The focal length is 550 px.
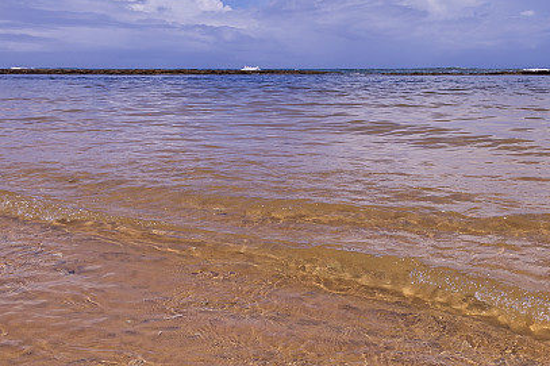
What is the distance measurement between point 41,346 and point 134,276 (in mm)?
1253

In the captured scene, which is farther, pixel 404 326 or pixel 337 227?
pixel 337 227

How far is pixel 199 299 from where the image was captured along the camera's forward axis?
4068mm

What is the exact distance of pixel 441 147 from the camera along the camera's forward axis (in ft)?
34.8

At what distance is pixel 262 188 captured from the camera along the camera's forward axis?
7397 millimetres

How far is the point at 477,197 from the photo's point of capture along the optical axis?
657 centimetres

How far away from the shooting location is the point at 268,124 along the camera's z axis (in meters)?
15.7

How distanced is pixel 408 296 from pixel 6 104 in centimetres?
2439

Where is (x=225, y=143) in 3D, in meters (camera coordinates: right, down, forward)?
(-1.02, -0.83, 11.81)

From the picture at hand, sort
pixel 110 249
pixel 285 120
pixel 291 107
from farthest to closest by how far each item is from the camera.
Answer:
pixel 291 107 → pixel 285 120 → pixel 110 249

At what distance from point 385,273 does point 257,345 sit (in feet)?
5.03

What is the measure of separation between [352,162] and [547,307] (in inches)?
220

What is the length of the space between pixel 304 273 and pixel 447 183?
3634 mm

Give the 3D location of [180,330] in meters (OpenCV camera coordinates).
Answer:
(-0.58, 0.92, 3.54)

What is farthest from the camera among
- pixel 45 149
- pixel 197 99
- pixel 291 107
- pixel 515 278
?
pixel 197 99

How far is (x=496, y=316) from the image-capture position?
12.2 feet

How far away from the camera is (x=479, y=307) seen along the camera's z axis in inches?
151

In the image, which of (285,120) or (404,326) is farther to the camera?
(285,120)

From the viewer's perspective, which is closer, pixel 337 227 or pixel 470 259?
pixel 470 259

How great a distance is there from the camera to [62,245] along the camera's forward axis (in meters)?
5.44

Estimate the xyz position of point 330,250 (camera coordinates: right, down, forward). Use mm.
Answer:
(508, 607, 4964)

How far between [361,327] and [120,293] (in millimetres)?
1790

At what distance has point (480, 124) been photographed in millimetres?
14516
